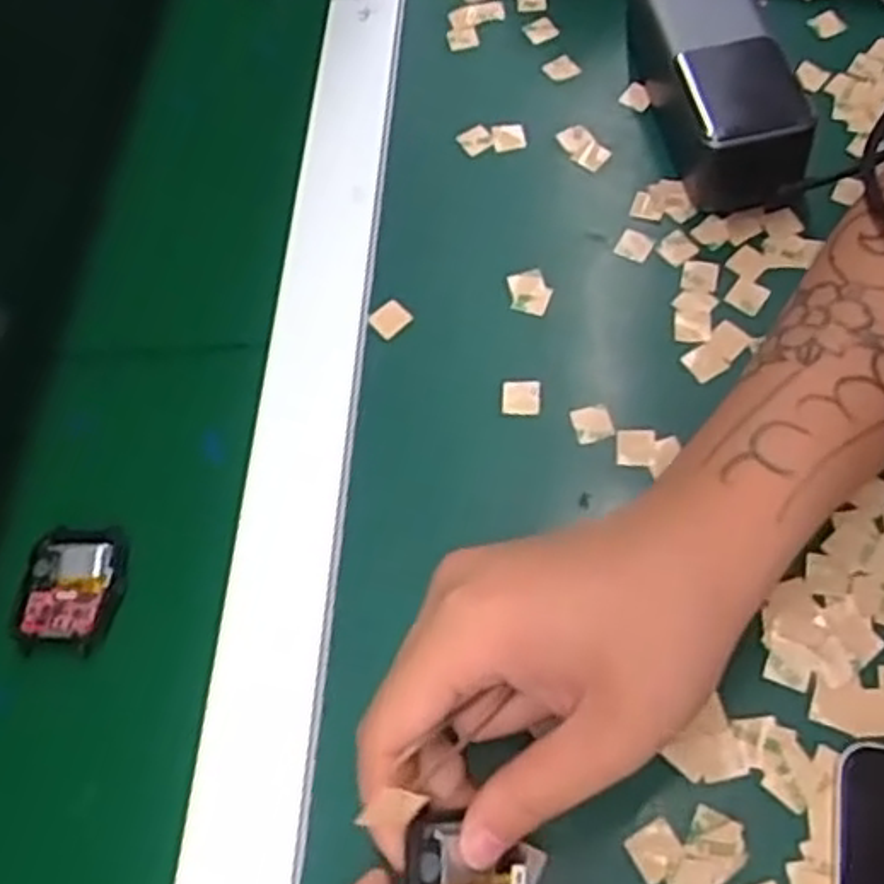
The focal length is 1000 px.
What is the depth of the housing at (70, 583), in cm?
38.9
